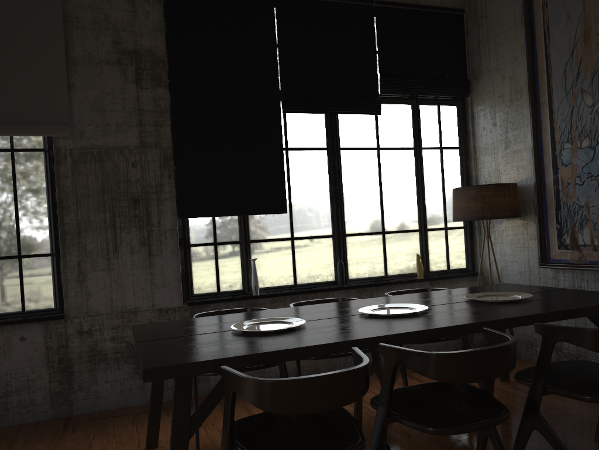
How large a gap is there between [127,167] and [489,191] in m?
3.86

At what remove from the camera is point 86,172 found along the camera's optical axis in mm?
5169

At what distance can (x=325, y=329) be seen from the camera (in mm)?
3423

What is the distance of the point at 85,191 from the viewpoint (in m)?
5.16

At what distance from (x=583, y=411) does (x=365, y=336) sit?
250cm

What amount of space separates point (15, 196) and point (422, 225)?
458 centimetres

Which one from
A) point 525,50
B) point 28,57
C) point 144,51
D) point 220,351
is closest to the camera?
point 220,351

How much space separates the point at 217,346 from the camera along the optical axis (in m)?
3.08

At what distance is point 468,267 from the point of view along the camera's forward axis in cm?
679

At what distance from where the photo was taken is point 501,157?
6.31m

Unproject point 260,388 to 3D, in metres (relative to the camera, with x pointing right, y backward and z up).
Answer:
(-0.18, -2.34, -0.66)

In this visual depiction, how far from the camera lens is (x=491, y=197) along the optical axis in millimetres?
5668

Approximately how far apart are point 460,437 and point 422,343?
94cm

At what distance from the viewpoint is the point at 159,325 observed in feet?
13.2

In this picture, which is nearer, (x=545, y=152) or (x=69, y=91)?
(x=69, y=91)

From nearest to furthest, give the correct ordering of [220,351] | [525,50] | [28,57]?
[220,351]
[28,57]
[525,50]

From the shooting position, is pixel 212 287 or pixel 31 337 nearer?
pixel 31 337

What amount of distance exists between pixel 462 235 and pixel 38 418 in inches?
209

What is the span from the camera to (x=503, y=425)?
4.17 metres

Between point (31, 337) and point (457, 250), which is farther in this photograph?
point (457, 250)

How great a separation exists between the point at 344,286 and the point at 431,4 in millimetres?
3711

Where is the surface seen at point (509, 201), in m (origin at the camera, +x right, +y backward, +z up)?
(2.31, -5.69, 0.44)

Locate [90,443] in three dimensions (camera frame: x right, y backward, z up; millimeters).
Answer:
(-1752, -4344, -1690)
